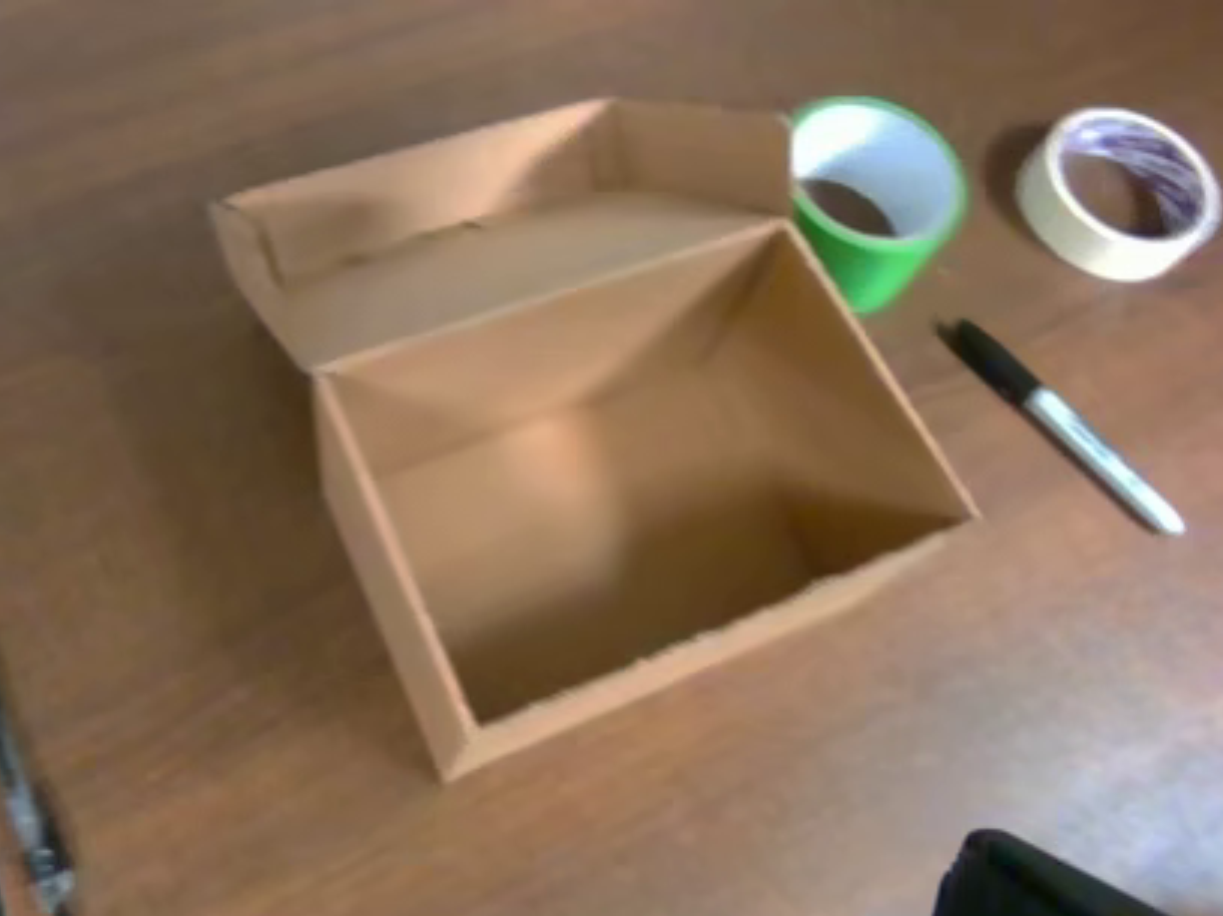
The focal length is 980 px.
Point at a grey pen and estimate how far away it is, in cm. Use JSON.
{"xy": [1005, 373], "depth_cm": 46.6}
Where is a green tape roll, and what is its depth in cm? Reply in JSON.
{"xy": [863, 148], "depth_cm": 48.2}
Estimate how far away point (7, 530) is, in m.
0.400
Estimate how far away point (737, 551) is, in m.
0.426
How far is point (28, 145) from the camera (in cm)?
46.8
